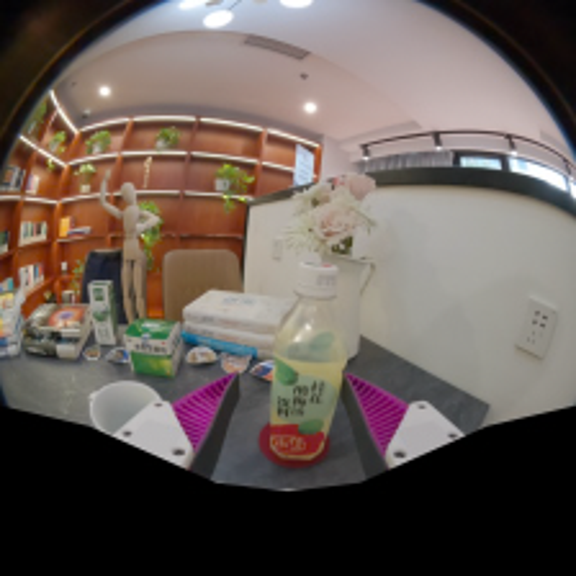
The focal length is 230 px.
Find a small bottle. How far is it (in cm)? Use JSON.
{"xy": [309, 356], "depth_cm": 14.4}
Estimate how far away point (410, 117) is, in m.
1.504
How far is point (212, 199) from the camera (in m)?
2.195
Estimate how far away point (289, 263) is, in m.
0.900
